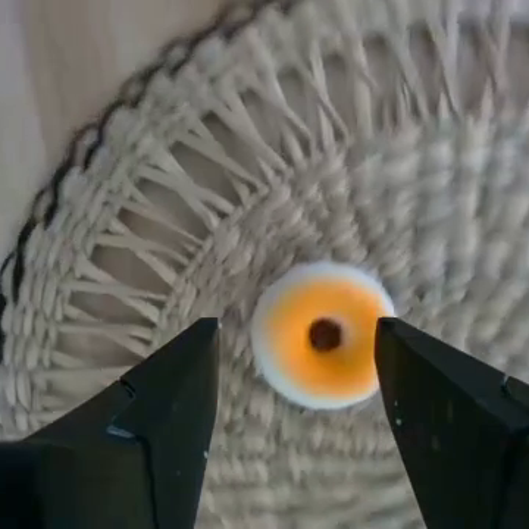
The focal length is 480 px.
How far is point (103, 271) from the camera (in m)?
0.17
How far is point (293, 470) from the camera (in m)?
0.17
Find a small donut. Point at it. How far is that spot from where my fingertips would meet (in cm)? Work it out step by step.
Where the fingertips would meet: pixel (308, 342), depth ≈ 10.9 cm
Small donut: pixel (321, 307), depth ≈ 15.4 cm
Forward = object depth - fingertip depth = 15.4 - 10.9 = 4.5 cm
Right of the fingertips ≈ 0.8 cm
Down from the fingertips ≈ -0.3 cm
Straight-line distance = sqrt(forward^2 + right^2 + down^2) = sqrt(4.5^2 + 0.8^2 + (-0.3)^2) = 4.6 cm
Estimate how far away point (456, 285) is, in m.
0.17
